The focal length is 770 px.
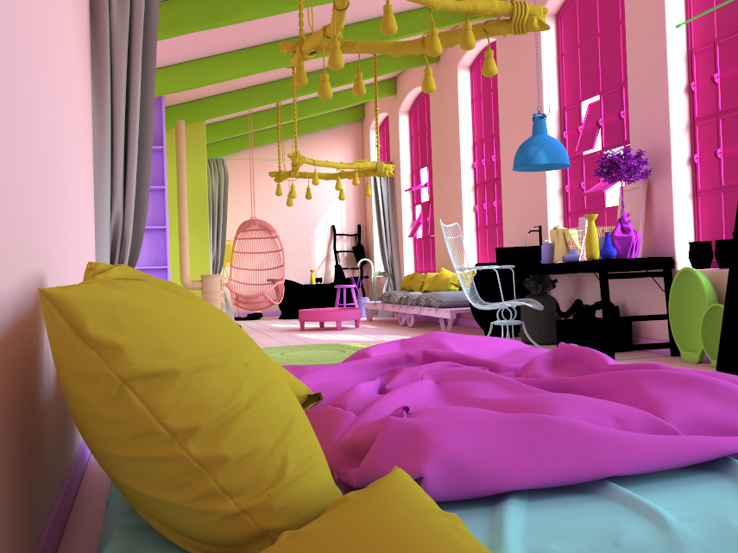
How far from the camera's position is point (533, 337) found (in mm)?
7629

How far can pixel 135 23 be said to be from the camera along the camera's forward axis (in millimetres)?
4444

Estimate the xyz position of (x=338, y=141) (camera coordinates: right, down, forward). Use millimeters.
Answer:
(-600, -2681, 15096)

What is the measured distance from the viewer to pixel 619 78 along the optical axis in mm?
7391

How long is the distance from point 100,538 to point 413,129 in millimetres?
11736

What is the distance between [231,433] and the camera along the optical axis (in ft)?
4.69

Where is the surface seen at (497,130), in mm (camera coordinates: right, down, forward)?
(1662, -1888, 9945)

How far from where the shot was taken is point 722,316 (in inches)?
214

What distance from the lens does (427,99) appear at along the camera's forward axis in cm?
1232

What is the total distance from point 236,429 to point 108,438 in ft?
0.76

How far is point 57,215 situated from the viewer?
2.55 m

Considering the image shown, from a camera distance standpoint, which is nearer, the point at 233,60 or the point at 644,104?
the point at 644,104

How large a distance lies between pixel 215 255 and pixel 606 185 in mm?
7039

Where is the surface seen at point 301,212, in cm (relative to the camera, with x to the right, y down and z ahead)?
(-132, -125, 1488)

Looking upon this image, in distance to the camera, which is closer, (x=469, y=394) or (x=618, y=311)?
(x=469, y=394)

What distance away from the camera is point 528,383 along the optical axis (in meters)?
2.49

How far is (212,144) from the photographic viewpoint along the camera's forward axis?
14242 millimetres

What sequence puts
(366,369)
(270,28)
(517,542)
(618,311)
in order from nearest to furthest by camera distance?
(517,542) < (366,369) < (618,311) < (270,28)

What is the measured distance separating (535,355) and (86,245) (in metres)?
2.19

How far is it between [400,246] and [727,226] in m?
7.48

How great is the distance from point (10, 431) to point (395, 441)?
0.83 metres

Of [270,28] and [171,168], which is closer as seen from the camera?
[270,28]

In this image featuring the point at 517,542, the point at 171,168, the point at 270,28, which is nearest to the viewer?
the point at 517,542
